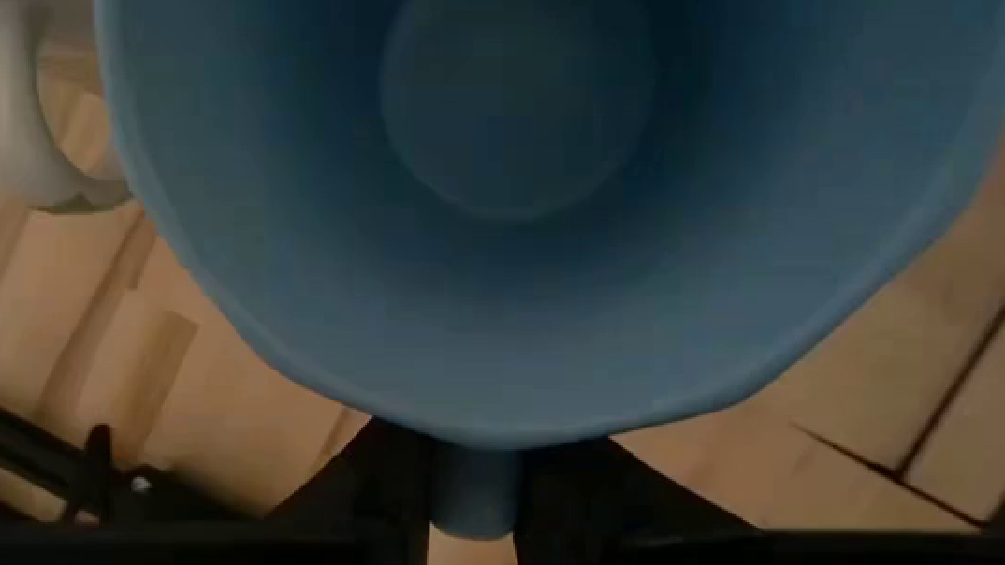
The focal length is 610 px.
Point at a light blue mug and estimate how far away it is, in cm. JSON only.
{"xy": [532, 189], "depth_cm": 13.1}
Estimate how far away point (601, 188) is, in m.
0.13
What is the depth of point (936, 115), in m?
0.06
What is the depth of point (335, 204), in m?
0.10
